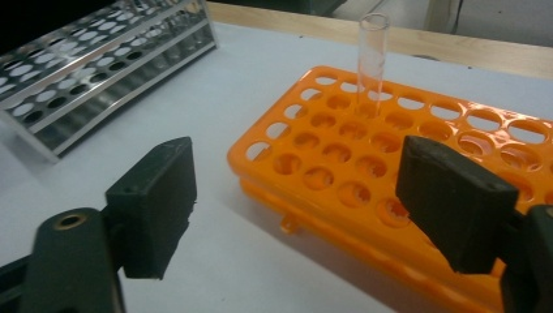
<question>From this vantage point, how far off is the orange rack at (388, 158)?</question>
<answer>Depth: 17 centimeters.</answer>
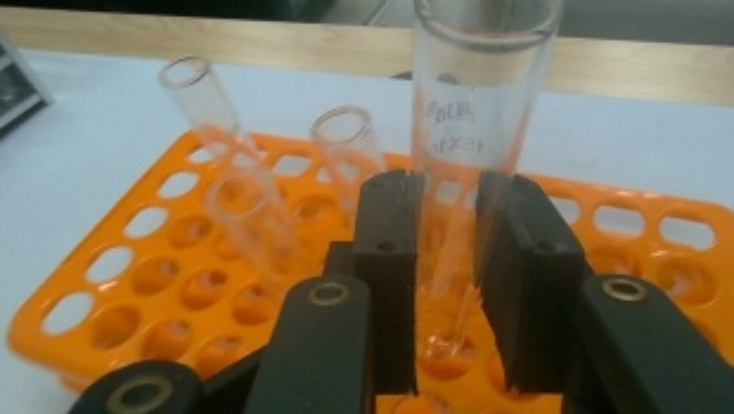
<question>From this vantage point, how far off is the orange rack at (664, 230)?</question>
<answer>Depth: 18 centimeters.</answer>
